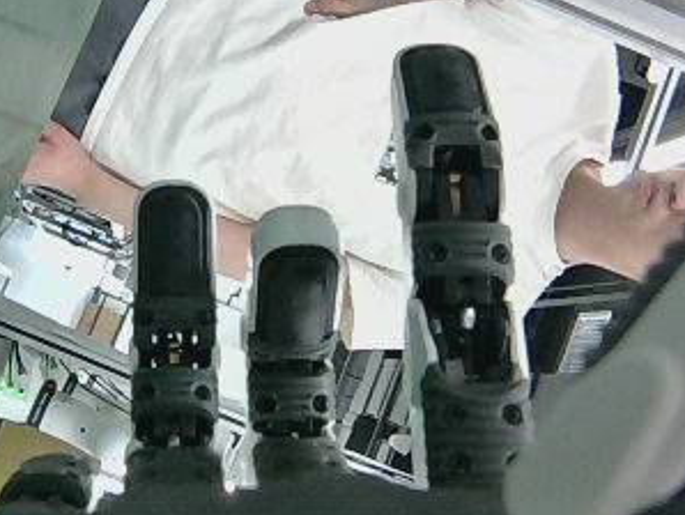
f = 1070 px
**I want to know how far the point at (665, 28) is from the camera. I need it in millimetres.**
498 millimetres

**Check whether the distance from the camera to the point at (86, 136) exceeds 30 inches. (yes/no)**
yes

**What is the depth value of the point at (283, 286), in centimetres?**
21.9 centimetres

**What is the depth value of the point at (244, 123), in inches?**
49.4 inches

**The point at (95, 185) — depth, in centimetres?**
128.0 centimetres

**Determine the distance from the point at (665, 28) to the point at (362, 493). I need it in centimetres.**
44.1 centimetres

